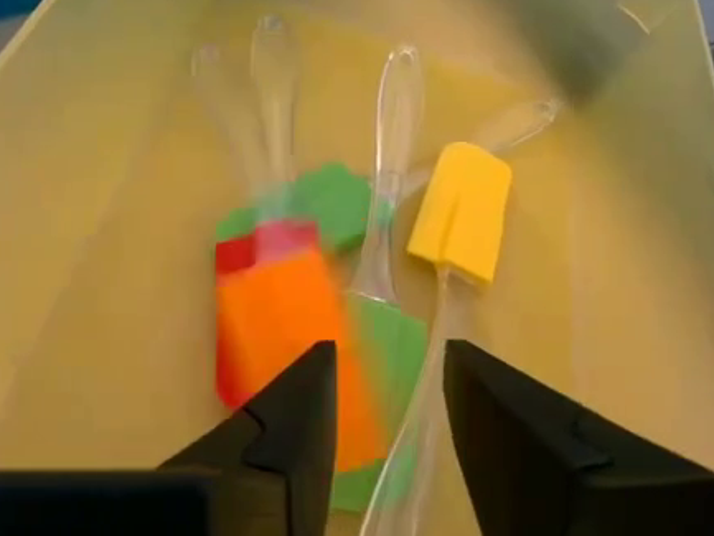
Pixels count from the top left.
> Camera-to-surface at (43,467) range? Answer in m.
0.130
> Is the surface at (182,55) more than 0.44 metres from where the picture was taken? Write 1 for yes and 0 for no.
0
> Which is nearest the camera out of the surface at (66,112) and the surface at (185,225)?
surface at (66,112)
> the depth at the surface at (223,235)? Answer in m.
0.167
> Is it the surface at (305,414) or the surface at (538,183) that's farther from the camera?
surface at (538,183)
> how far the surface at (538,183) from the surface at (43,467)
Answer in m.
0.200
